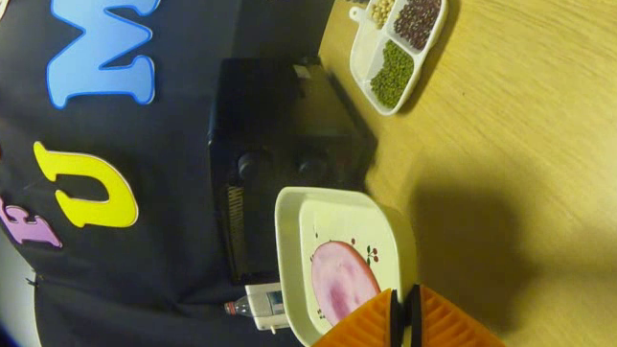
Operator: Tell me: the spot at pixel column 516, row 235 or the spot at pixel column 593, row 273, which is nearer the camera?
Robot: the spot at pixel column 593, row 273
Operator: Please report the distance between the lens and the spot at pixel column 509, row 118. In cm, please.
Robot: 16.6 centimetres
Operator: How far is the spot at pixel column 389, row 35 from the spot at pixel column 303, row 328? In cm, please.
Robot: 32.7 centimetres
Operator: Check which of the spot at pixel column 612, row 278 and the spot at pixel column 389, row 35 is farther from the camera.
Robot: the spot at pixel column 389, row 35
Operator: Now determine: the spot at pixel column 425, row 185 or the spot at pixel column 303, row 328, which is farther from the camera?
Robot: the spot at pixel column 425, row 185
Operator: Not the pixel distance, the real one: how far is the spot at pixel column 516, row 235 from the spot at pixel column 509, row 118? In cm, please.
Robot: 9.1 centimetres
